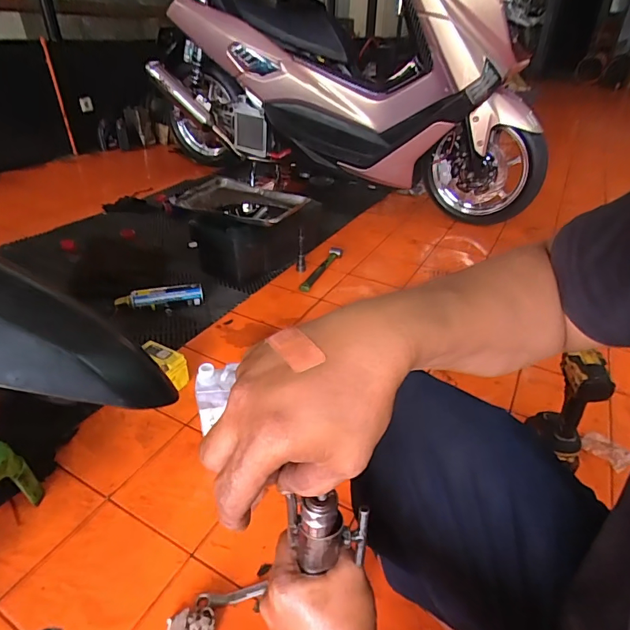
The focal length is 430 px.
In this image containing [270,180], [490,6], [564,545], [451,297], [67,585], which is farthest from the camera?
[270,180]

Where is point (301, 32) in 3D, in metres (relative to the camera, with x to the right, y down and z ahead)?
(-0.054, -1.115, 1.694)

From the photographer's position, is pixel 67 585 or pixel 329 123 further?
pixel 329 123

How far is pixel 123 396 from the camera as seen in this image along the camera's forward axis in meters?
0.331

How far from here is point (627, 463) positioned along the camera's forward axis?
86.3 centimetres

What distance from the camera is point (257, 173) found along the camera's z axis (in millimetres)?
2280

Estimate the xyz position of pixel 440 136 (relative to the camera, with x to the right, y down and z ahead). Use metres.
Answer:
(0.481, -0.684, 1.644)

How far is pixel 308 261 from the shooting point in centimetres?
153.0

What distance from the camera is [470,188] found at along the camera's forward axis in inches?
70.64

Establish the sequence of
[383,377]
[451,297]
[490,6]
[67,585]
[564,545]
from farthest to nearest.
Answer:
1. [490,6]
2. [67,585]
3. [564,545]
4. [451,297]
5. [383,377]

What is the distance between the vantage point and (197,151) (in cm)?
231.0

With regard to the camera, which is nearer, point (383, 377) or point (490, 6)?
point (383, 377)

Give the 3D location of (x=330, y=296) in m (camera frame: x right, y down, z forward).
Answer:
(0.049, -0.058, 1.369)

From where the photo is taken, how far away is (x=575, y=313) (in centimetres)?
30.3

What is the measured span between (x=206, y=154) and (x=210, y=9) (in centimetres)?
64.7

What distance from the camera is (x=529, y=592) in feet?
1.266

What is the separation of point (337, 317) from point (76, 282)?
1243 mm

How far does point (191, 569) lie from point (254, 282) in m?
0.903

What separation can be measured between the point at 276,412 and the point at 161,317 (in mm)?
1109

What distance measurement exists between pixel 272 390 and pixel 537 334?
205mm

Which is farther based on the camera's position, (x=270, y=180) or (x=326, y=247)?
(x=270, y=180)

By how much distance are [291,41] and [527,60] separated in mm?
903

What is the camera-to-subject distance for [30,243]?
61.71 inches
